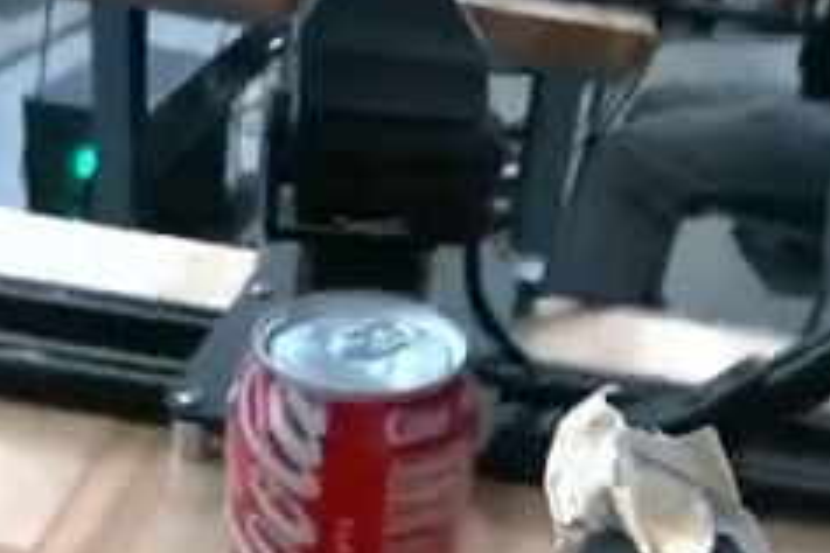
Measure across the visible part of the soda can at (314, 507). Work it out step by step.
Actual size ≈ 6.2 cm
Opposite edges: (225, 504), (466, 514)
Size in pixels = √((466 − 225)² + (514 − 504)²) = 241 px
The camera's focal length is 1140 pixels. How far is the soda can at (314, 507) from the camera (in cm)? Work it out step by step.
Distance from the camera = focal length × actual size / size in pixels = 1140 × 6.2 / 241 = 29.3 cm
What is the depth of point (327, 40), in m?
0.385
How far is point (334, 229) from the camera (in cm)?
42.0
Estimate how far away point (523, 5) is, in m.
1.434
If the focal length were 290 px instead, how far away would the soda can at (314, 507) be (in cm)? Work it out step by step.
Distance from the camera = focal length × actual size / size in pixels = 290 × 6.2 / 241 = 7.5 cm
